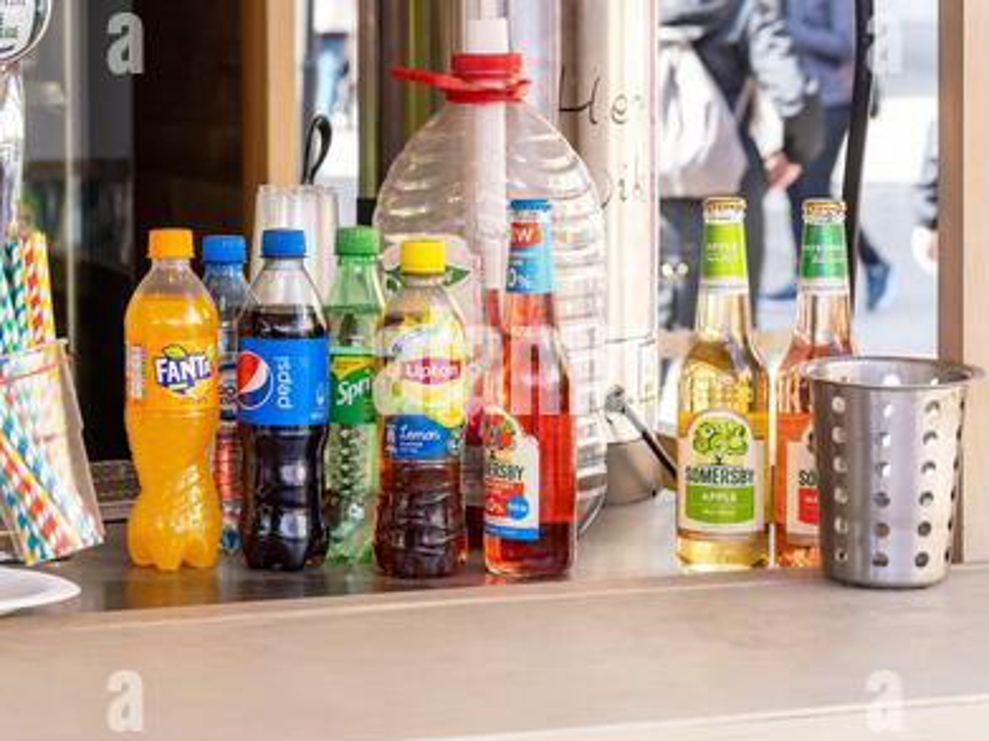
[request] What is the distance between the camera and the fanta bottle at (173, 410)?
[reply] 2.18 metres
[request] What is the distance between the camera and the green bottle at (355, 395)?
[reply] 2.20 metres
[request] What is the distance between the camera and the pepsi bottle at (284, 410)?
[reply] 2.15 metres
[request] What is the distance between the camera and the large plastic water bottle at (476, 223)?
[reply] 2.27 metres
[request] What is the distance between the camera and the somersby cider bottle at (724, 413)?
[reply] 2.16 metres
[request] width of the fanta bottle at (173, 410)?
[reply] 0.06 metres
